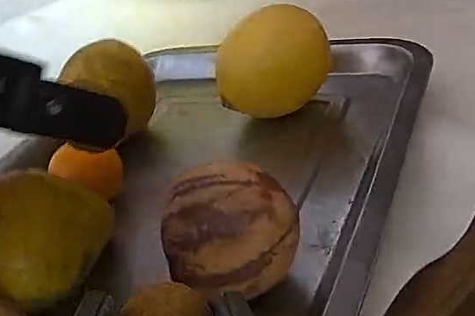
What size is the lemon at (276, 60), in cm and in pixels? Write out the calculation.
Real size ≈ 6.0 cm
Edge pixels: (216, 88), (327, 37)
Apparent size = √((327 − 216)² + (88 − 37)²) = 122 px
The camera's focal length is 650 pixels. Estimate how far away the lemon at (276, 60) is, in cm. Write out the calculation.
Distance from the camera = focal length × real size ÷ apparent size = 650 × 6.0 ÷ 122 = 32.0 cm
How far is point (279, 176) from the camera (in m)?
0.282
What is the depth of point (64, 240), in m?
0.222
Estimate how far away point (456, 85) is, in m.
0.333
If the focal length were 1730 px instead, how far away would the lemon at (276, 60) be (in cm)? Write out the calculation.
Distance from the camera = focal length × real size ÷ apparent size = 1730 × 6.0 ÷ 122 = 85.1 cm
